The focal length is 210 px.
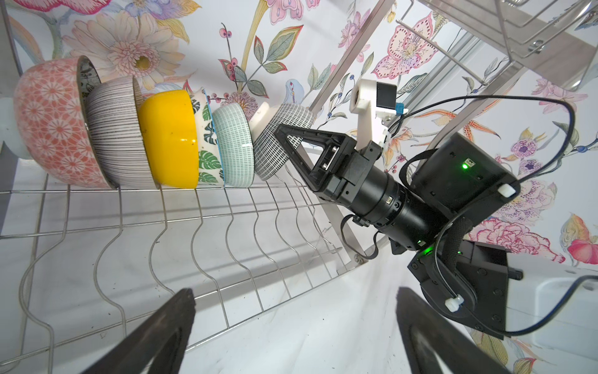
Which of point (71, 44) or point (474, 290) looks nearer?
point (474, 290)

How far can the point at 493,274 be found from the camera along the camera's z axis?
0.169 meters

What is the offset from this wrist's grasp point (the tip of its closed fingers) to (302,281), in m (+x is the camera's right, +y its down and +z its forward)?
(0.009, 0.089, 0.220)

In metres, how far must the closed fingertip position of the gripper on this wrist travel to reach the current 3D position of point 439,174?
0.173

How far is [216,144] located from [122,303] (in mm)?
168

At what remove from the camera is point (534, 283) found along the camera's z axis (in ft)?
0.512

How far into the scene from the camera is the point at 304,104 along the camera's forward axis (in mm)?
522

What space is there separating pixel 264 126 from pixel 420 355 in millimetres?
228

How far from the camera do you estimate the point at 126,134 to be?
176mm

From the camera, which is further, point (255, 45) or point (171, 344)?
point (255, 45)

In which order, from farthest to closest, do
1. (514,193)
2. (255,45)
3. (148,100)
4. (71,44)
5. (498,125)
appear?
(498,125) > (255,45) > (71,44) > (148,100) > (514,193)

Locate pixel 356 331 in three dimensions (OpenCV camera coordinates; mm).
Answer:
(90, 210, 314)

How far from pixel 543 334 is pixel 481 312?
34mm

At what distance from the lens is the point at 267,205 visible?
1.203 ft

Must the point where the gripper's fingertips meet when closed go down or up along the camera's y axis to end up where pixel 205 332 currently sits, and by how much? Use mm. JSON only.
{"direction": "down", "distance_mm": 97}

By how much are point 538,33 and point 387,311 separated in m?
0.387

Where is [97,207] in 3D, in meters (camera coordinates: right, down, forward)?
(-0.221, 0.026, 0.233)

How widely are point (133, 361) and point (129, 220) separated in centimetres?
23.3

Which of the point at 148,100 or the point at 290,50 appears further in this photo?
the point at 290,50

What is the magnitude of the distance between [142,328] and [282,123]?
0.198 meters

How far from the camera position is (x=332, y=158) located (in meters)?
0.220

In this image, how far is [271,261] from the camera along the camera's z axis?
307 mm

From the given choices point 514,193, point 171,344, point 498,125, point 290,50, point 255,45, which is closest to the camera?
point 171,344

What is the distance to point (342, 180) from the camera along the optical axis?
0.199 meters

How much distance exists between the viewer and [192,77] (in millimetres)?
369

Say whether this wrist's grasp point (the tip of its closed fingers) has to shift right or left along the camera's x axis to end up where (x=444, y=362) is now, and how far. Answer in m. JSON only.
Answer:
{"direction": "right", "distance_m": 0.048}

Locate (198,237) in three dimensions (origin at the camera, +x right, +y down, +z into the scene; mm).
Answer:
(-127, 66, 272)
